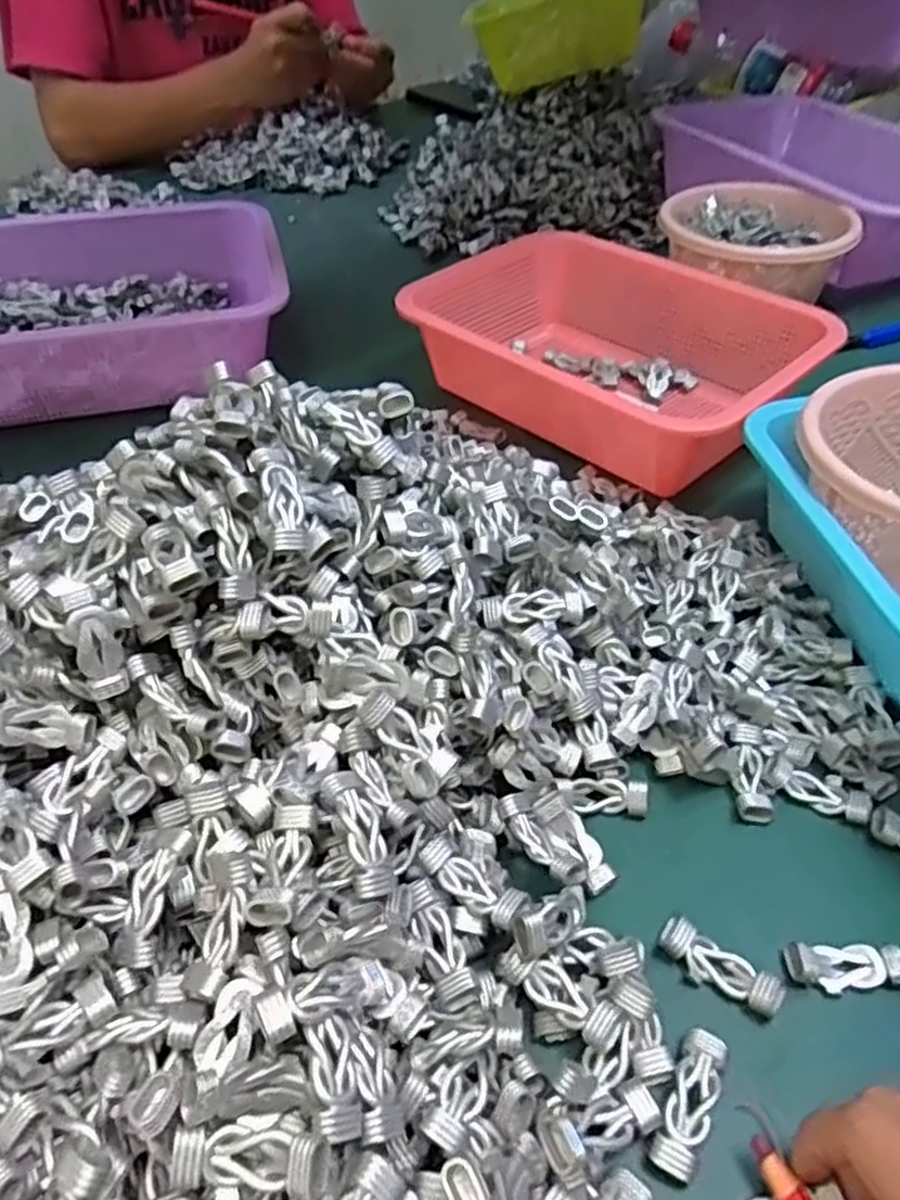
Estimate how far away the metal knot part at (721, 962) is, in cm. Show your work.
Endpoints: (660, 932), (780, 1008)
Physical size ≈ 5.3 cm
Apparent size = √((780 − 660)² + (1008 − 932)²) = 142 px
Focal length ≈ 810 px
Depth = focal length × physical size / apparent size = 810 × 5.3 / 142 = 30.2 cm
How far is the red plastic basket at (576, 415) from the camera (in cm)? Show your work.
Endpoints: (401, 290), (766, 403)
Physical size ≈ 27.5 cm
Apparent size = √((766 − 401)² + (403 − 290)²) = 382 px
Depth = focal length × physical size / apparent size = 810 × 27.5 / 382 = 58.3 cm
